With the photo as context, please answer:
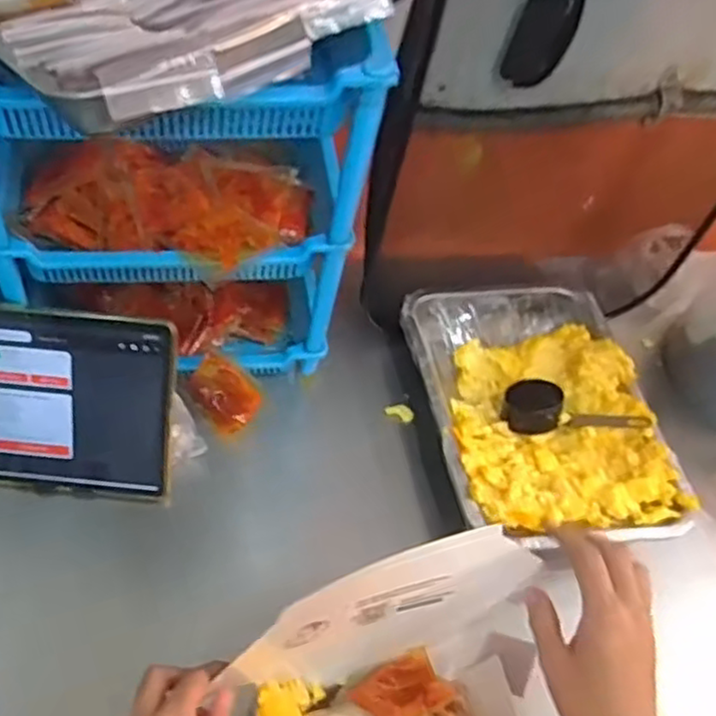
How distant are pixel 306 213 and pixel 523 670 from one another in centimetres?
42.8

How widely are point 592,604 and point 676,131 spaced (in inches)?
23.76

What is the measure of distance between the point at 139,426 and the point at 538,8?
1.734ft

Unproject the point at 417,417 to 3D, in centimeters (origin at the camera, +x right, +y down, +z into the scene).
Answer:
(5.5, 6.7, 72.5)

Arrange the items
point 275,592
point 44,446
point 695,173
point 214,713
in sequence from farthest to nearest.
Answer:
1. point 695,173
2. point 275,592
3. point 44,446
4. point 214,713

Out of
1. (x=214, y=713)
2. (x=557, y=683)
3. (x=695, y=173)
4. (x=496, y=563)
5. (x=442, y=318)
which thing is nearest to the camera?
(x=214, y=713)

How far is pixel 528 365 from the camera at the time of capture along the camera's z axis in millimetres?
757

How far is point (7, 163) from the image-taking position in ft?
1.909

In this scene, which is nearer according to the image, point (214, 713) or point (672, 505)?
point (214, 713)

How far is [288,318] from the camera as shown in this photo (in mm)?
774

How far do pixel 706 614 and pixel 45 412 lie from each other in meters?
0.738

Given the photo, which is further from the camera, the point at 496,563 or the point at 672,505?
the point at 672,505

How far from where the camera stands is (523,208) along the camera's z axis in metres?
0.910

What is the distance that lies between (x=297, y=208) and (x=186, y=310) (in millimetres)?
167

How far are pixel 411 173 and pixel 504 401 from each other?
0.350 meters

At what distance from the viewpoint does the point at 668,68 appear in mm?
835

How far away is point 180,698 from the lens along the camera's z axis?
1.180 ft

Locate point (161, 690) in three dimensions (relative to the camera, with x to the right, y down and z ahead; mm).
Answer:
(-123, 210, 383)

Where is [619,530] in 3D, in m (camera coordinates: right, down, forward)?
(0.221, 0.158, 0.629)

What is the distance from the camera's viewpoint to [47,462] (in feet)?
1.904

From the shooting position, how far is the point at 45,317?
0.551 meters

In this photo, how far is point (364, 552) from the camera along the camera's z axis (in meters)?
0.720

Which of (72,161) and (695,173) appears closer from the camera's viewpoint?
(72,161)
